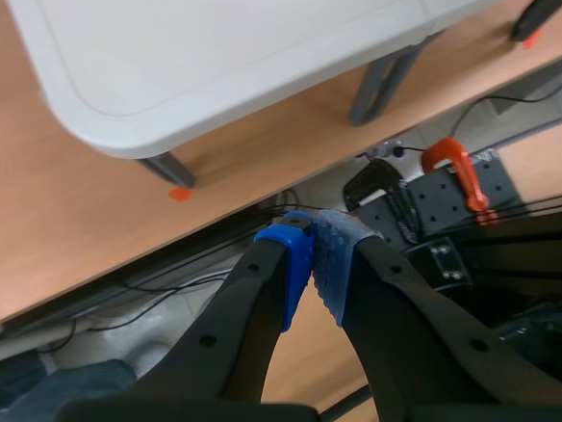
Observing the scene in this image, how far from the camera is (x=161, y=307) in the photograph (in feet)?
3.721

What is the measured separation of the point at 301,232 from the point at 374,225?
0.362 metres

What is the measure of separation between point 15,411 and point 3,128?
0.503 m

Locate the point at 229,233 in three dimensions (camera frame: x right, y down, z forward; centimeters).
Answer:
(-8.4, 3.7, 62.2)

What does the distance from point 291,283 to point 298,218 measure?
0.080 feet

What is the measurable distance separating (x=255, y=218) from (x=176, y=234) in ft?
0.600

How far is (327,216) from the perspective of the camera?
0.124 meters

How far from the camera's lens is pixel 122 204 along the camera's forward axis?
1.554ft

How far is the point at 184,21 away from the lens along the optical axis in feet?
0.866

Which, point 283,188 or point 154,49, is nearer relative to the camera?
point 154,49

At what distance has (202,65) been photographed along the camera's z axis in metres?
0.260

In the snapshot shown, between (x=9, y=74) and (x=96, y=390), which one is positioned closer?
(x=9, y=74)

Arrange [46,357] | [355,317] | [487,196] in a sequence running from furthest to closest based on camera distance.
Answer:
1. [46,357]
2. [487,196]
3. [355,317]

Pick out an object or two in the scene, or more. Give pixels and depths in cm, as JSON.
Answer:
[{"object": "table leg", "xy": [377, 85], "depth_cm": 37.3}, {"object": "orange clamp", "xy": [454, 163], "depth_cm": 45.0}]

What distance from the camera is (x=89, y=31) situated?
0.260 m

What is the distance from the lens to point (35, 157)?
1.577ft

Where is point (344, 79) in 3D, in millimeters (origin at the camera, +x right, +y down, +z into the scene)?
(84, -173, 499)

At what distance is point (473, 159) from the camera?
46.2cm
